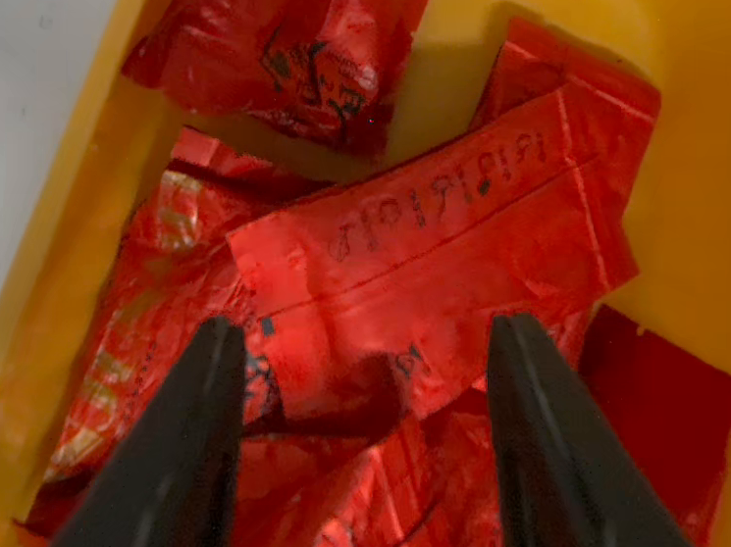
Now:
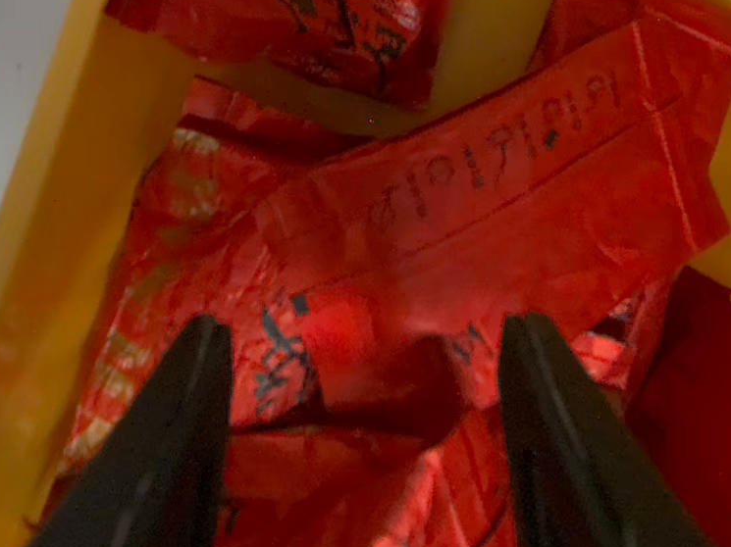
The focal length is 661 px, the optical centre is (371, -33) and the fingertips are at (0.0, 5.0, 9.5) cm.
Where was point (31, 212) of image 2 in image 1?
[51, 236]
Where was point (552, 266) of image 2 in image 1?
[483, 297]
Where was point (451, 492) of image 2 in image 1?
[390, 486]
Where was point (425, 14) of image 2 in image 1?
[382, 77]
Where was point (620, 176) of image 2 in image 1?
[544, 222]
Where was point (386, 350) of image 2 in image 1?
[339, 367]
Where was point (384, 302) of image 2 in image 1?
[338, 325]
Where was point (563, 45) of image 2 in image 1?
[499, 107]
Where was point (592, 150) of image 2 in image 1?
[520, 198]
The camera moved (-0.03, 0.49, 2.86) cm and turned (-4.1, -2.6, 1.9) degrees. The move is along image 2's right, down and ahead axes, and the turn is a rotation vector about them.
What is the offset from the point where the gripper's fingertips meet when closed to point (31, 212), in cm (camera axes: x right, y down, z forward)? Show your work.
In image 1: (51, 236)
Lens distortion: small
Corrected for the turn = (51, 236) rotated by (4.1, 2.6, -1.9) degrees = (103, 187)
Shift in x = 103 - 31 = 72 px
Pixels from centre = 103 - 371 = -268 px
Depth = (focal length × move right - pixels from centre × move ahead) / shift = (661 × (-0.03) - (-268) × 2.86) / 72 = (-19.83 - (-766.48)) / 72 = 746.65 / 72 = 10.4 cm
Right of the camera ≈ -5.4 cm
Down from the camera ≈ 3.6 cm
Offset = (right, down, depth) - fingertips = (-5.4, 3.6, 10.4) - (0.0, 5.0, 9.5) = (-5.4, -1.4, 0.9) cm
Between the fingers? no
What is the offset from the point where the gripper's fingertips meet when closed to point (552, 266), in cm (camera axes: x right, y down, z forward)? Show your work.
In image 1: (483, 297)
Lens distortion: small
Corrected for the turn = (483, 297) rotated by (4.1, 2.6, -1.9) degrees = (520, 238)
Shift in x = 520 - 552 = -32 px
Pixels from centre = 520 - 371 = 149 px
Depth = (focal length × move right - pixels from centre × move ahead) / shift = (661 × (-0.03) - 149 × 2.86) / (-32) = (-19.83 - 426.14) / (-32) = -445.97 / (-32) = 13.9 cm
Right of the camera ≈ 3.8 cm
Down from the camera ≈ 5.9 cm
Offset = (right, down, depth) - fingertips = (3.8, 5.9, 13.9) - (0.0, 5.0, 9.5) = (3.8, 0.9, 4.4) cm
Between the fingers? no
